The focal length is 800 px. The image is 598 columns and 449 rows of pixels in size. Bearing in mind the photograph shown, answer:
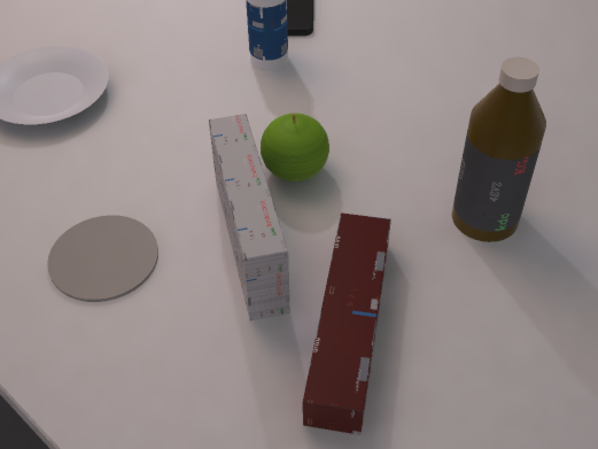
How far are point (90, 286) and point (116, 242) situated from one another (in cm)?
5.5

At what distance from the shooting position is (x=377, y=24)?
1008 millimetres

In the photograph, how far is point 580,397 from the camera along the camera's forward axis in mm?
650

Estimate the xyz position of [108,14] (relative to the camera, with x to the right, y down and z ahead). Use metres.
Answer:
(-0.247, -0.272, 1.033)

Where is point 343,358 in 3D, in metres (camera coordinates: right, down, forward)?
(0.035, 0.106, 0.632)

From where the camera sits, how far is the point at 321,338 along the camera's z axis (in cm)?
64.5

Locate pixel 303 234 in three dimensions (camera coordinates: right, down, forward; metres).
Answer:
(0.004, 0.010, 0.771)

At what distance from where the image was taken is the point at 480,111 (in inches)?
26.91

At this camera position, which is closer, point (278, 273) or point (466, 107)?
point (278, 273)

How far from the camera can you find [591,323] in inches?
27.52

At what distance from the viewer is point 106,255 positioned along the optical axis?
751 mm

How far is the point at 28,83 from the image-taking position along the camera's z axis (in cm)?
93.1

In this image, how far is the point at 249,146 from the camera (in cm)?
73.1

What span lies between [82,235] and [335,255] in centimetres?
25.1

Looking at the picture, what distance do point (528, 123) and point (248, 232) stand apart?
0.248 meters

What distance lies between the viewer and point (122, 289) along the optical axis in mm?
723

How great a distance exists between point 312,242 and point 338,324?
0.423 ft

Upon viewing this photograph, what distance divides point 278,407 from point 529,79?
13.01 inches

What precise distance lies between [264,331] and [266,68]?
0.372 metres

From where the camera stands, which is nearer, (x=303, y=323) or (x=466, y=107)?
(x=303, y=323)
